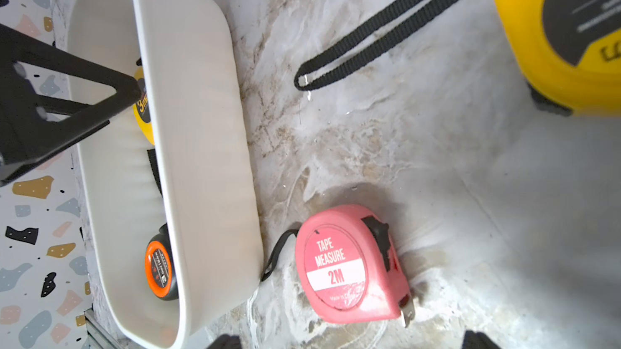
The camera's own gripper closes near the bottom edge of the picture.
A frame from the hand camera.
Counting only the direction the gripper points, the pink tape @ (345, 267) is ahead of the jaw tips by 4.9 centimetres.
